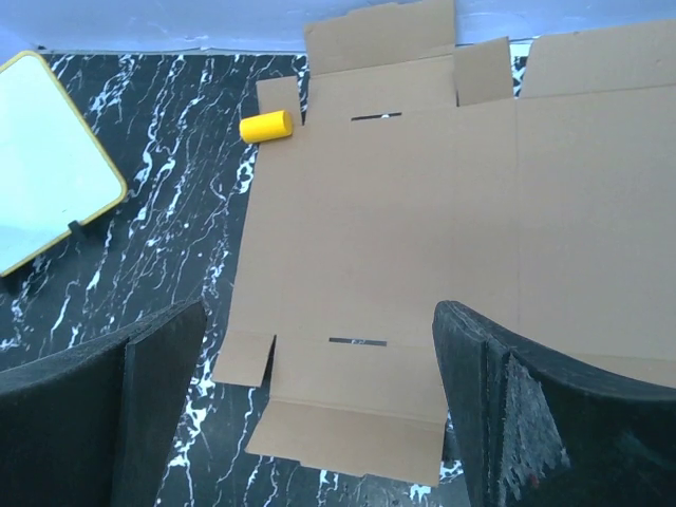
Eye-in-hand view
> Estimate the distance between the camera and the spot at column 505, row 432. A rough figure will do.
4 inches.
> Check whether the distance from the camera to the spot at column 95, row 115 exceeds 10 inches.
Yep.
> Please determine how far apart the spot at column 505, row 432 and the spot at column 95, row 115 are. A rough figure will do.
30 inches.
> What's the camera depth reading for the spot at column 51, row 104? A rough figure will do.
20 inches.
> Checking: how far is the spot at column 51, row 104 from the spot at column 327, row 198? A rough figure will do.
15 inches.
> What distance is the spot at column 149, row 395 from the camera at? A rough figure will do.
4 inches.
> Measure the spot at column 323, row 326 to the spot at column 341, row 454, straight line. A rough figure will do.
5 inches.
